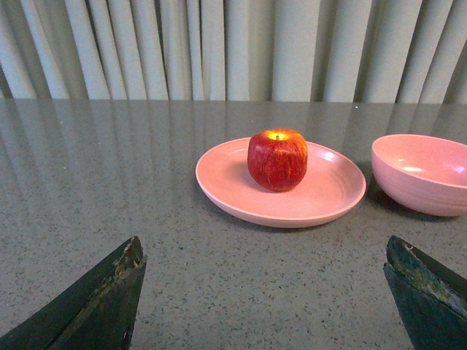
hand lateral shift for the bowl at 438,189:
right 0.18 meters
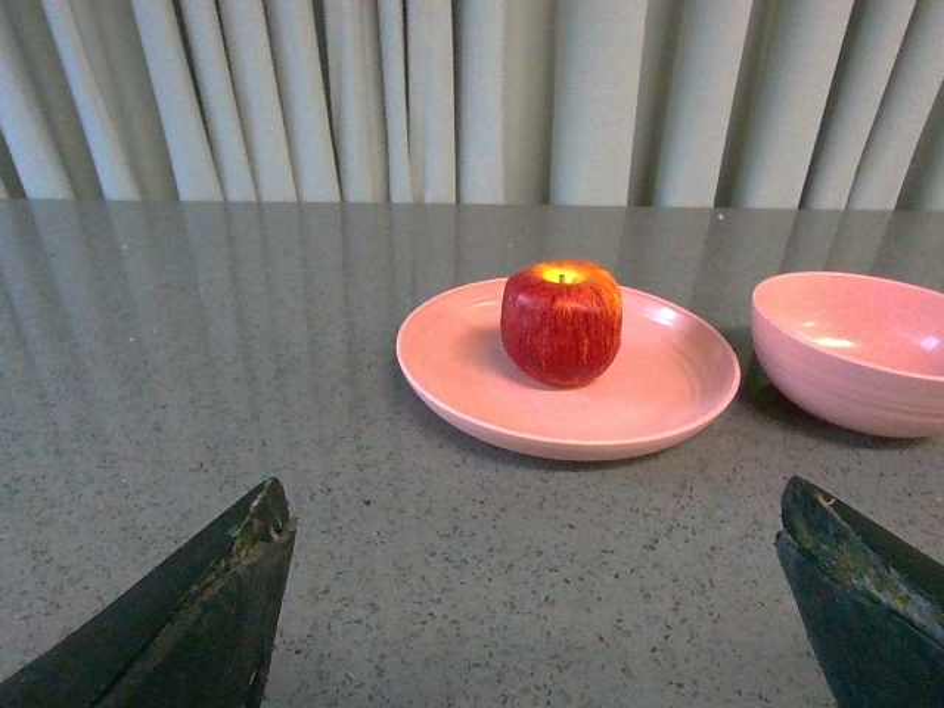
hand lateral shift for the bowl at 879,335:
right 0.25 meters
